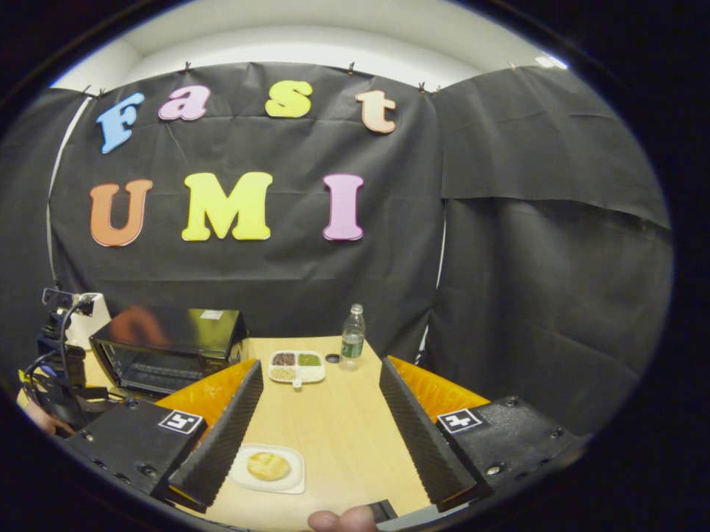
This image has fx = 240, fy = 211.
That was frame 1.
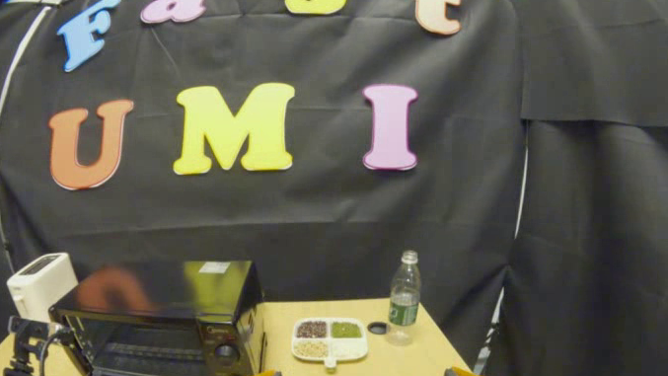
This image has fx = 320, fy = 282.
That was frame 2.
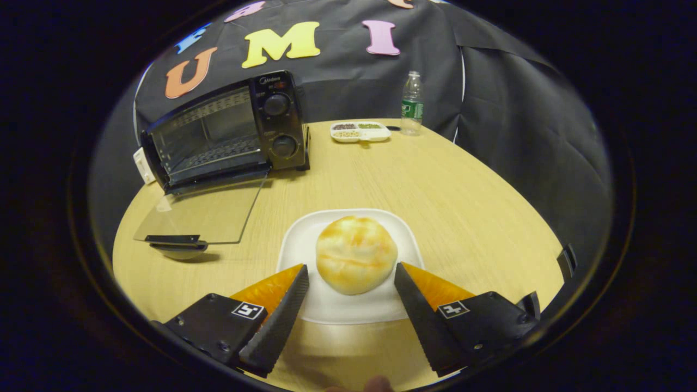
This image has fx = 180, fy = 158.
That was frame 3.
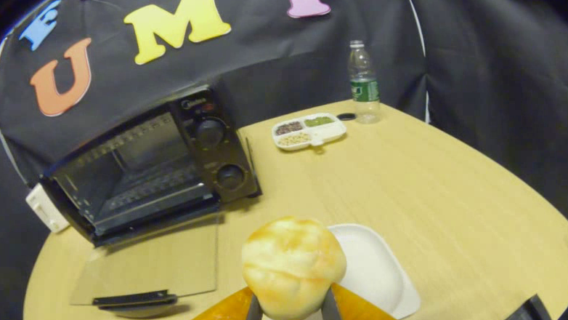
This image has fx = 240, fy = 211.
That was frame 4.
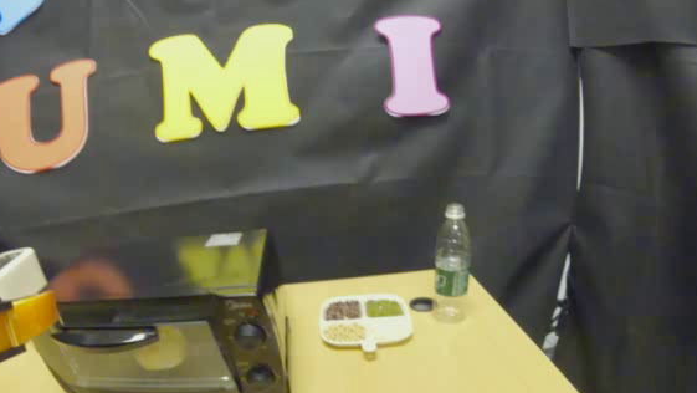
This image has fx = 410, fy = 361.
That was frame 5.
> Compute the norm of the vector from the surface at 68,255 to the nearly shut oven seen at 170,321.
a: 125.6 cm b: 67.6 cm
b
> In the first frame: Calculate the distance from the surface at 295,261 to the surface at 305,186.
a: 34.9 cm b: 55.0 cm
a
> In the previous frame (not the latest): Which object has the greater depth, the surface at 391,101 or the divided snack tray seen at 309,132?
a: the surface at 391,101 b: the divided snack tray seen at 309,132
a
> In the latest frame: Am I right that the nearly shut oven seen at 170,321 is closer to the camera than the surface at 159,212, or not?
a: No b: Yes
b
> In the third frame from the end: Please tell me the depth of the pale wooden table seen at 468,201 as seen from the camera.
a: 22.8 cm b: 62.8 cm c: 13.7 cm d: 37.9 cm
a
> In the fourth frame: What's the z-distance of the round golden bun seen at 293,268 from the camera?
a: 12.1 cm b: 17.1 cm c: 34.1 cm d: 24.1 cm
a
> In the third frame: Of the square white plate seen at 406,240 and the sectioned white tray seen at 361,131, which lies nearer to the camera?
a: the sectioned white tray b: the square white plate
b
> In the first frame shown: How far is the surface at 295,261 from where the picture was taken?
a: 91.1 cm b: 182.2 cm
a
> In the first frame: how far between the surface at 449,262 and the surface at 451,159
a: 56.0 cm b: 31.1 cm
a
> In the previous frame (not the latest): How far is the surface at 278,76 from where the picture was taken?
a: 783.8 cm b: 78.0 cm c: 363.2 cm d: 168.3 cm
b
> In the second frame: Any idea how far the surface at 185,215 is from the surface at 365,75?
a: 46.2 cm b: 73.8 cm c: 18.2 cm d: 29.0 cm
b
